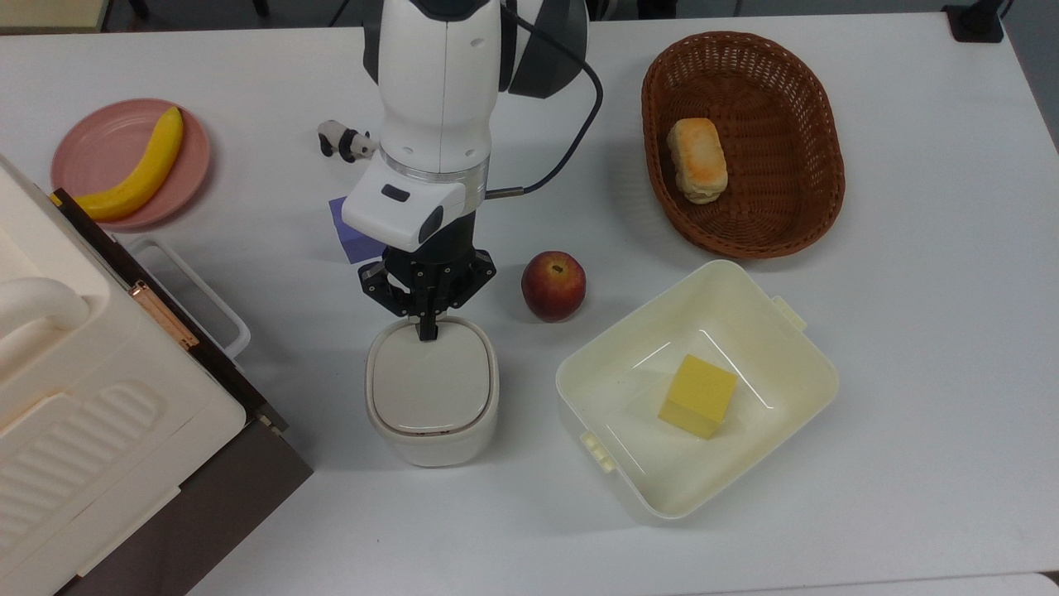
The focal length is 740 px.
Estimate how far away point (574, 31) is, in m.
0.580
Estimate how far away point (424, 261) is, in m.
0.622
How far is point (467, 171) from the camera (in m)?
0.557
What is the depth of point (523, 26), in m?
0.568
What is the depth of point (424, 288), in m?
0.671
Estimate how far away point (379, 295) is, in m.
0.665
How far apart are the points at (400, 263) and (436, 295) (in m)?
0.052
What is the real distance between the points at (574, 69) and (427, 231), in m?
0.186
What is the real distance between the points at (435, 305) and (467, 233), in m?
0.106
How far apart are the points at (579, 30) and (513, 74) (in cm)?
6.2
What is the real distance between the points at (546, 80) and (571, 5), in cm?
6.0
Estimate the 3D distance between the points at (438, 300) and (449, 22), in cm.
28.9
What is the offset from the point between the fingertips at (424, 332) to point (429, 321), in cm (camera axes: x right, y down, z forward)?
0.8, -1.2, -2.4
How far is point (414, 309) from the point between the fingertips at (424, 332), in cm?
5.3
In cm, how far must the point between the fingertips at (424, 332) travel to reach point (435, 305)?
5.4
